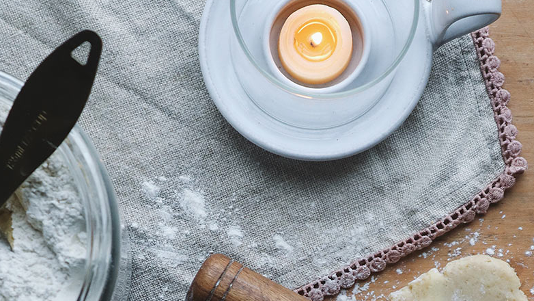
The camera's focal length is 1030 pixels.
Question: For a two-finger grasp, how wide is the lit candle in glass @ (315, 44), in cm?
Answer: 3.6 centimeters

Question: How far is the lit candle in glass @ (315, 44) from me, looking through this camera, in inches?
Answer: 19.8 inches

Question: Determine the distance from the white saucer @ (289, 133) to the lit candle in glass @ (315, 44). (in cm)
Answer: 4.5 centimeters

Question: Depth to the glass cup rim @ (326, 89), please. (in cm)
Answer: 50.1 centimeters

